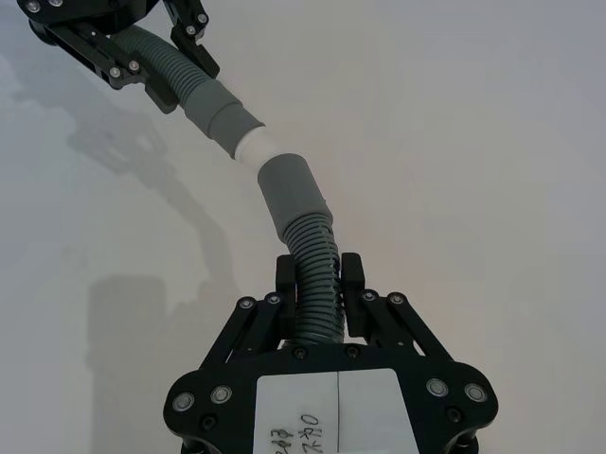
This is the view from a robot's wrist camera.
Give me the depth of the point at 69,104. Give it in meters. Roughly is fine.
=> 0.31m
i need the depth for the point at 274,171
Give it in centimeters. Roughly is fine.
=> 17cm
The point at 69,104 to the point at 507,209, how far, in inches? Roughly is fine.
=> 15in
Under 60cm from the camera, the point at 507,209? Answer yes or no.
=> Yes
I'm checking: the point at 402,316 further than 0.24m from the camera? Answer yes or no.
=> No
